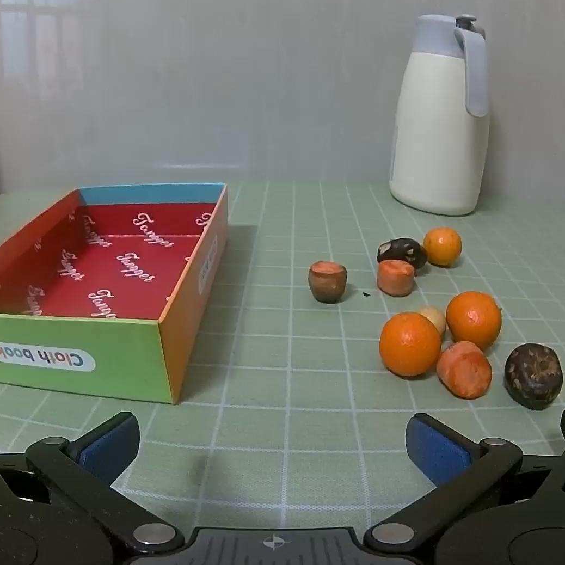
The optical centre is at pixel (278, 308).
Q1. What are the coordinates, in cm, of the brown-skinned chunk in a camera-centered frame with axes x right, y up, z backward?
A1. (4.0, 2.7, -29.6)

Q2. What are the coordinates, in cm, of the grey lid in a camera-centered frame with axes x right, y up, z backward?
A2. (19.3, 33.4, -36.9)

